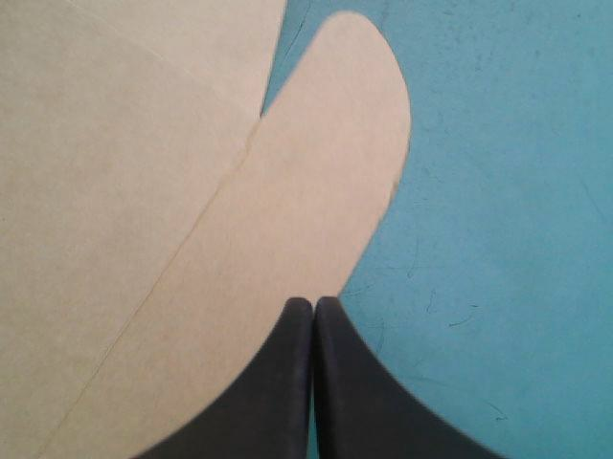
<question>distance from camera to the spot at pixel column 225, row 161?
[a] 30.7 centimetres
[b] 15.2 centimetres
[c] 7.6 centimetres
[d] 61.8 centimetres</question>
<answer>a</answer>
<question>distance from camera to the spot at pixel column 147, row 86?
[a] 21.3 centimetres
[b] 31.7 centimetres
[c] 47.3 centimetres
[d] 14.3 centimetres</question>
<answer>b</answer>
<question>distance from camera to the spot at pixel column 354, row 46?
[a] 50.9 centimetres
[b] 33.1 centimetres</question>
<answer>b</answer>
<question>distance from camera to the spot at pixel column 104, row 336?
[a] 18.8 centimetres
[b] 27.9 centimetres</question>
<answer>b</answer>
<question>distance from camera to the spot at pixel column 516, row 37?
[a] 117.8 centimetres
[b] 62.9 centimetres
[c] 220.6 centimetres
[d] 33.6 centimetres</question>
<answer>d</answer>
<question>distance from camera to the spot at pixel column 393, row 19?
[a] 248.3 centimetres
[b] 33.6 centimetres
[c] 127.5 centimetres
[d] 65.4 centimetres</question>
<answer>b</answer>
